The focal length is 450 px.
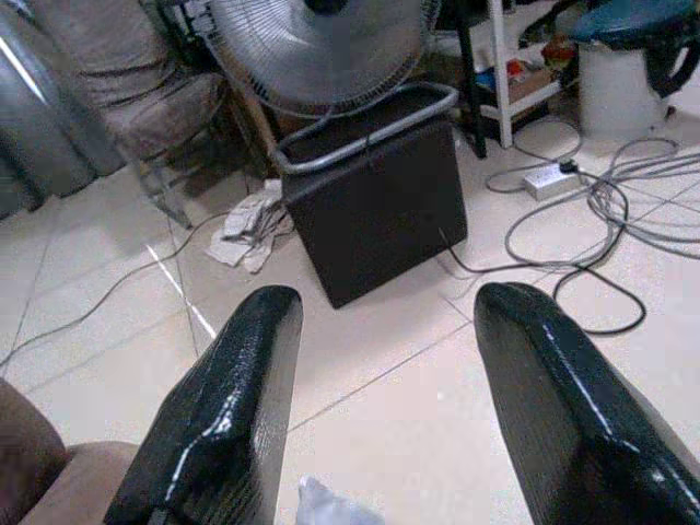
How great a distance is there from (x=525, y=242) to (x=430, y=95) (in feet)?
1.244

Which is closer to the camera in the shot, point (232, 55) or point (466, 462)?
point (466, 462)

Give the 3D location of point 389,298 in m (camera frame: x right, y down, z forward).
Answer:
(0.079, 0.077, 0.977)

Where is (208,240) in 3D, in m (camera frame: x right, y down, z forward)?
(-0.454, -0.071, 1.396)

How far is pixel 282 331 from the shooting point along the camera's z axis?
3.19 inches

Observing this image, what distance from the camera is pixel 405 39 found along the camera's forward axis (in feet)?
2.766

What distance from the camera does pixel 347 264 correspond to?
37.27 inches

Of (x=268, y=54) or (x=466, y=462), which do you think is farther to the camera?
(x=268, y=54)

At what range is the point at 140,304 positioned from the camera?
1244 millimetres

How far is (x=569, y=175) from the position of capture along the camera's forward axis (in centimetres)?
106.7

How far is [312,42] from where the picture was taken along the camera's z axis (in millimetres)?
789

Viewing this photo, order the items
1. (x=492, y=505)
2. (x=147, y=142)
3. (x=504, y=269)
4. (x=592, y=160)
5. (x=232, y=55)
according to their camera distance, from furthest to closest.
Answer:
(x=147, y=142), (x=592, y=160), (x=504, y=269), (x=232, y=55), (x=492, y=505)

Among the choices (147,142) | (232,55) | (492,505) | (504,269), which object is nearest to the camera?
(492,505)

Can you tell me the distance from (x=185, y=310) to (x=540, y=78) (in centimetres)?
117.4

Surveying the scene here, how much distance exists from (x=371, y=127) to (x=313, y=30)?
0.687 feet

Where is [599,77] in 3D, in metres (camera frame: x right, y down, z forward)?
(0.608, -0.459, 1.100)

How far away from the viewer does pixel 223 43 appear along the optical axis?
77.9 cm

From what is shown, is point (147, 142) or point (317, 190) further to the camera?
point (147, 142)

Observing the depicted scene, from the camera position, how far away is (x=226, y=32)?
765 mm

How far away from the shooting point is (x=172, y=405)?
0.209ft

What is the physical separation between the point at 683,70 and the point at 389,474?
1.110 metres

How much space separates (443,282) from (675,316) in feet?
1.353

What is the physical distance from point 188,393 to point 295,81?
847 millimetres
